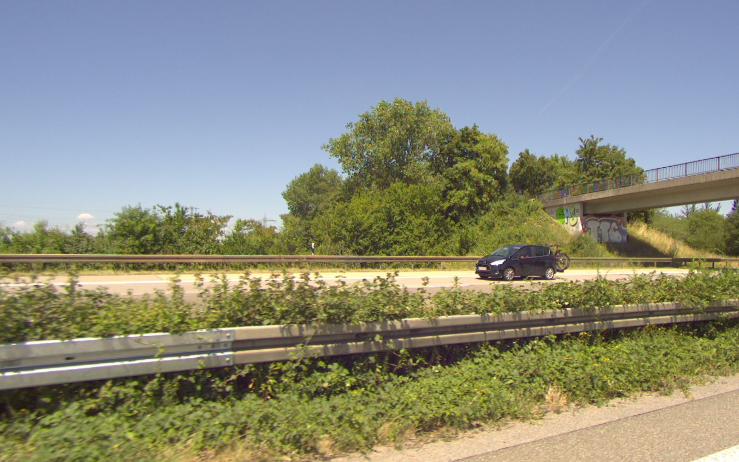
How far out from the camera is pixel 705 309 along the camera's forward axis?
24.8 feet

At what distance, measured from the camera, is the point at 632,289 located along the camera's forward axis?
7131 millimetres

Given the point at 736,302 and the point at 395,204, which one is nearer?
the point at 736,302

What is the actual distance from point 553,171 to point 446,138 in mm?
15008

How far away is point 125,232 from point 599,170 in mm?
47753

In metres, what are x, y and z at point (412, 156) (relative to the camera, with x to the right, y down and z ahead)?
(4.24, -7.03, 49.14)

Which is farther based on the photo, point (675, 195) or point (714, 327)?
point (675, 195)

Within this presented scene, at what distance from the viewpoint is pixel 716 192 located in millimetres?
35240

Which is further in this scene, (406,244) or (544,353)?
(406,244)

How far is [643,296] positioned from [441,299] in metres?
3.23

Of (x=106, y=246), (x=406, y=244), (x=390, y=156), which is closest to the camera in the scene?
(x=106, y=246)

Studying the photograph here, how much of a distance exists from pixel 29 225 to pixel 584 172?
5134 centimetres

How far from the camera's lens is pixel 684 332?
6886 millimetres

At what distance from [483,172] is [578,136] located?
12.7 metres

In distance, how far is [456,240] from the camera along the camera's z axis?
47.0 metres

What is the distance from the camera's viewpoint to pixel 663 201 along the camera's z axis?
4095cm

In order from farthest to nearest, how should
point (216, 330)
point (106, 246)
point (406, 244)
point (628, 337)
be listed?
point (406, 244)
point (106, 246)
point (628, 337)
point (216, 330)

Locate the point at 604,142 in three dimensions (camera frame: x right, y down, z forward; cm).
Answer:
(2597, -943, 5449)

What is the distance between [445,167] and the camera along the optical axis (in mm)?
52056

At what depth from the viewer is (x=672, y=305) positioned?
23.7ft

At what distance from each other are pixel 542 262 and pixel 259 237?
14.2 m

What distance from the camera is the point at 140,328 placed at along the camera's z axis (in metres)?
3.90

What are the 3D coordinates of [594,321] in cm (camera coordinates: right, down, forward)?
(290, 111, 631)
